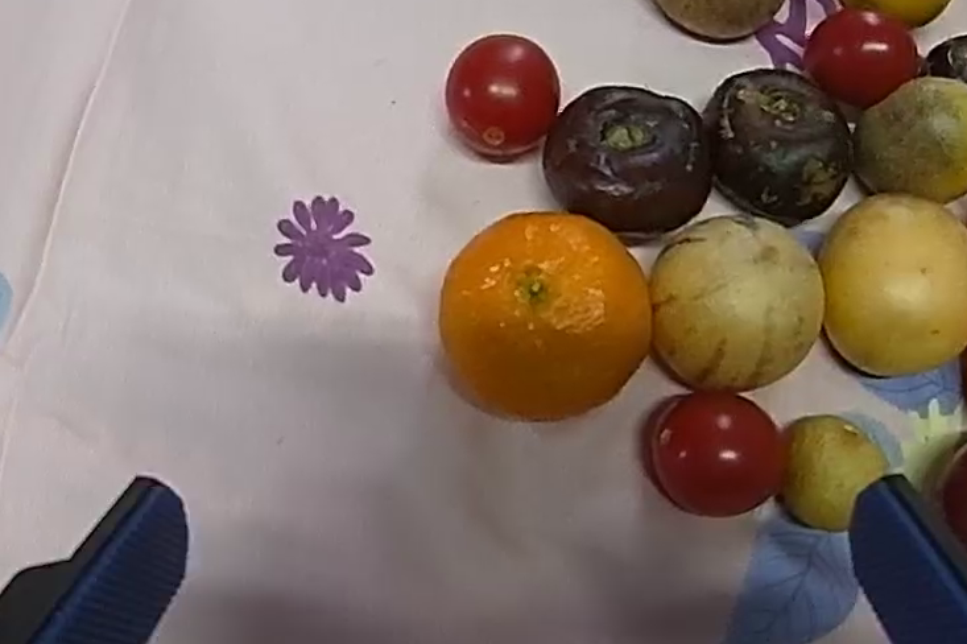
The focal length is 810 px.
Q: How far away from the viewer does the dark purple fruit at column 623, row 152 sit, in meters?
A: 0.193 m
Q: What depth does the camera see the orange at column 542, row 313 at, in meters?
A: 0.162 m
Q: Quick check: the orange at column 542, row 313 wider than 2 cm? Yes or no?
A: yes
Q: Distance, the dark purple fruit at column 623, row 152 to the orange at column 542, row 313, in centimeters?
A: 5.2 cm
